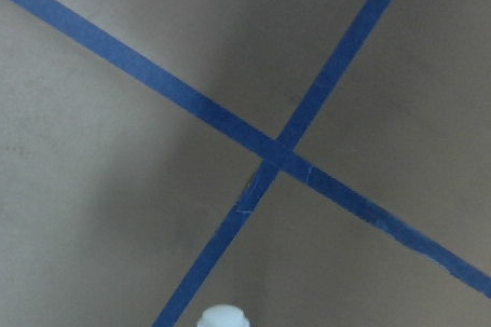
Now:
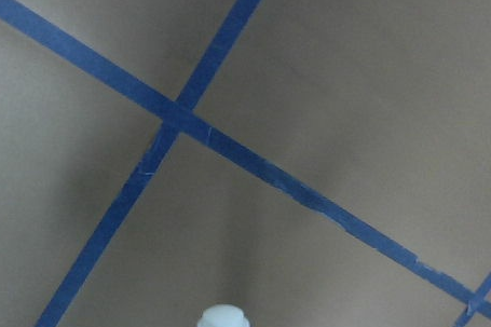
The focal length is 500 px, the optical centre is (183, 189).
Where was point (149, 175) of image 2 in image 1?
[247, 213]
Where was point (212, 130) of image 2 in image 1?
[312, 168]
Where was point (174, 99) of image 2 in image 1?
[274, 138]
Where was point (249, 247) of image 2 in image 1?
[347, 288]
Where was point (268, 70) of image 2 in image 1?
[373, 107]
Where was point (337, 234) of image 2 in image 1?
[441, 277]
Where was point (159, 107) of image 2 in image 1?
[259, 145]
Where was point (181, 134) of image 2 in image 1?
[281, 173]
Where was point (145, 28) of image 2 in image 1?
[248, 67]
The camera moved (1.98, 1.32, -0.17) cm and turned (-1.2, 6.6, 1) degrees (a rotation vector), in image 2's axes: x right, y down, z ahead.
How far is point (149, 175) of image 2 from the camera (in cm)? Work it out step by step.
In image 1: (247, 213)
Lens distortion: small
With the camera's turn undone = (247, 213) rotated by (1.2, -6.6, -1) degrees = (189, 202)
Parallax in x = 189 - 149 = 40 px
Pixels from centre = 189 - 183 = 6 px
Depth = (focal length * move right - pixels from centre * move ahead) / parallax = (500 * 1.98 - 6 * (-0.17)) / 40 = (990 - (-1.02)) / 40 = 991.02 / 40 = 24.8 cm
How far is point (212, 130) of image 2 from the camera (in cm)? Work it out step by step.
In image 1: (312, 168)
Lens distortion: small
With the camera's turn undone = (312, 168) rotated by (1.2, -6.6, -1) degrees = (252, 156)
Parallax in x = 252 - 212 = 40 px
Pixels from centre = 252 - 183 = 69 px
Depth = (focal length * move right - pixels from centre * move ahead) / parallax = (500 * 1.98 - 69 * (-0.17)) / 40 = (990 - (-11.73)) / 40 = 1001.73 / 40 = 25.0 cm
